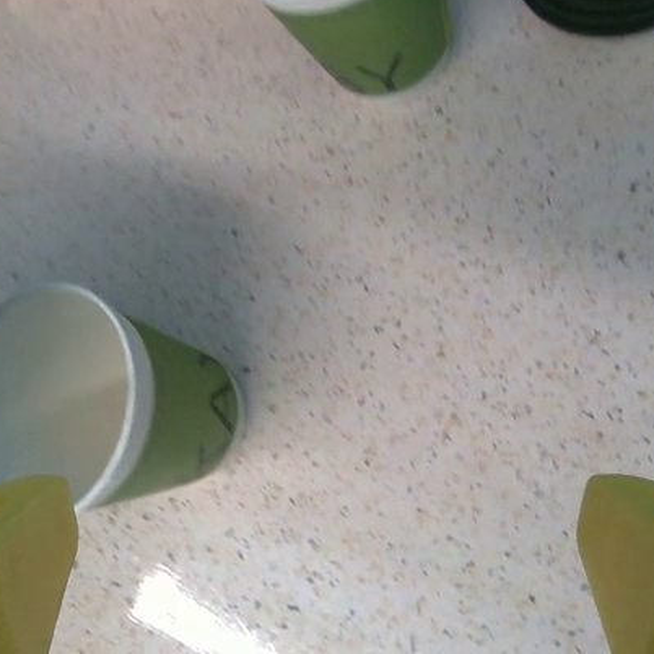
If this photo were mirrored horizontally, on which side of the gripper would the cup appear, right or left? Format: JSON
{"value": "right"}
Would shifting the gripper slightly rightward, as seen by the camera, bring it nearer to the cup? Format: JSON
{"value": "no"}
